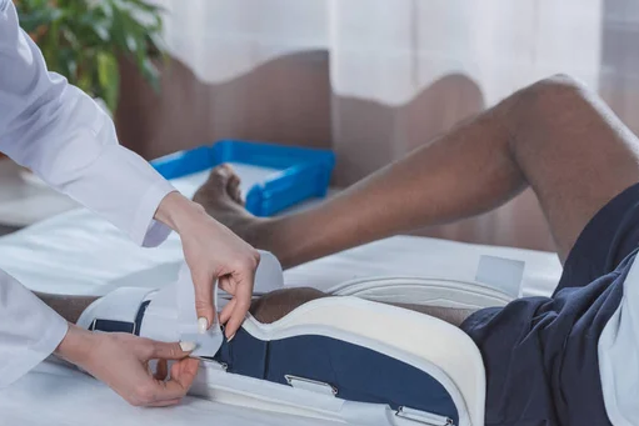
| 3D distance between the blue plastic tray seen at (265, 155) and the white brace padding seen at (340, 325) | 1.31m. |
| the white brace padding seen at (340, 325) max extent | 0.42m. |
